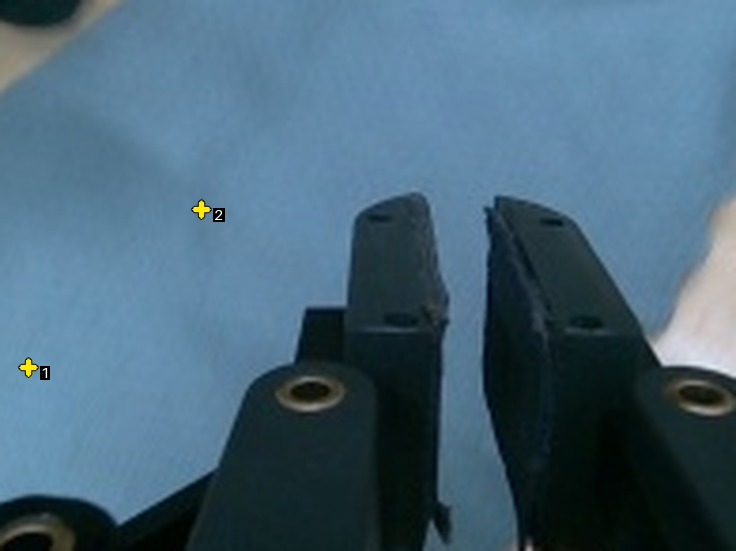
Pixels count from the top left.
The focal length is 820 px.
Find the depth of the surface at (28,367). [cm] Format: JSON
{"estimate_cm": 14.2}

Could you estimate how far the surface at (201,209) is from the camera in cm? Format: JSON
{"estimate_cm": 15.3}

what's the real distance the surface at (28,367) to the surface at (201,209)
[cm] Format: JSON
{"estimate_cm": 4.1}

